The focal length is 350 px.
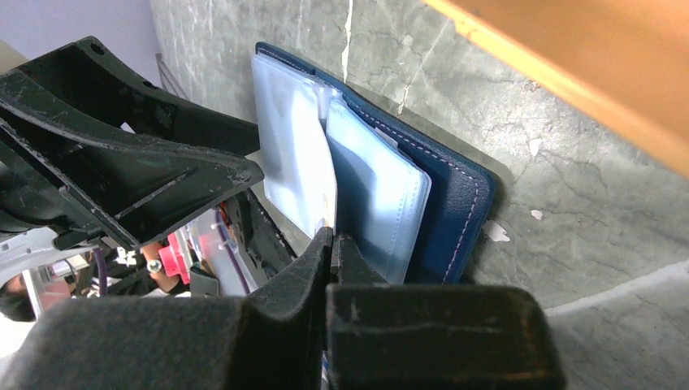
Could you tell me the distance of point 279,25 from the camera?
0.18 m

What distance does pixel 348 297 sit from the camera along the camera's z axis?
0.111 feet

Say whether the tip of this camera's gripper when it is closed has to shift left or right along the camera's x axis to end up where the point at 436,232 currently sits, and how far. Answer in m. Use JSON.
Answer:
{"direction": "right", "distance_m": 0.034}

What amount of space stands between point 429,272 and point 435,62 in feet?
0.23

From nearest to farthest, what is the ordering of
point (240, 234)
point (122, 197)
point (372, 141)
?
point (372, 141) < point (122, 197) < point (240, 234)

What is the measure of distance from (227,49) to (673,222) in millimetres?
275

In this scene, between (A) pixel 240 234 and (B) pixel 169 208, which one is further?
(A) pixel 240 234

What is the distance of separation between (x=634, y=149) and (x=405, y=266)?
0.264ft

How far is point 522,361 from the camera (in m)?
0.03

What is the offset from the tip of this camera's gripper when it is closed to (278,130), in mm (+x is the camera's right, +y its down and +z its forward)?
(-34, -53, 44)

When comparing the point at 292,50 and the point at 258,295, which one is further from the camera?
the point at 292,50

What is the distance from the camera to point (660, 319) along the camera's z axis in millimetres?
74

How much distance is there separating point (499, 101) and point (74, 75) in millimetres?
231

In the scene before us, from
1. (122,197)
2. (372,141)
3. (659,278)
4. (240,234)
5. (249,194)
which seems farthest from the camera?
(240,234)

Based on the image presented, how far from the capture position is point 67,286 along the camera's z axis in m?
0.87

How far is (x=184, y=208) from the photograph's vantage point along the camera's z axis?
0.673 ft

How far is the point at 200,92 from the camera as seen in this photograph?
1.263ft

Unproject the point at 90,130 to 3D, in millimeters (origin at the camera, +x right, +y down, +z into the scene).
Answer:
(-124, -30, 166)

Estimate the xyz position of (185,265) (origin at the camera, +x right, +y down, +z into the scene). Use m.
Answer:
(-0.630, 0.274, 1.338)

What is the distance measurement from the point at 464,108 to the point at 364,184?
0.05m

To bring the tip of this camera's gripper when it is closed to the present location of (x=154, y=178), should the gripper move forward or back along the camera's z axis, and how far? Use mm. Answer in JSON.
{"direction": "forward", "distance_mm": 42}

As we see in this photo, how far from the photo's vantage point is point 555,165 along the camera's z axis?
0.08 metres

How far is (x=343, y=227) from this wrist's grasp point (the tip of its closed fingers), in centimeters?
1.4

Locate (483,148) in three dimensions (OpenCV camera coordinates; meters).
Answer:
(0.037, -0.013, 0.099)

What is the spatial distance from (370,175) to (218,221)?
0.41m

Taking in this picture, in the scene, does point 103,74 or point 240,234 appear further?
point 240,234

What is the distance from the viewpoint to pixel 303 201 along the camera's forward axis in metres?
0.20
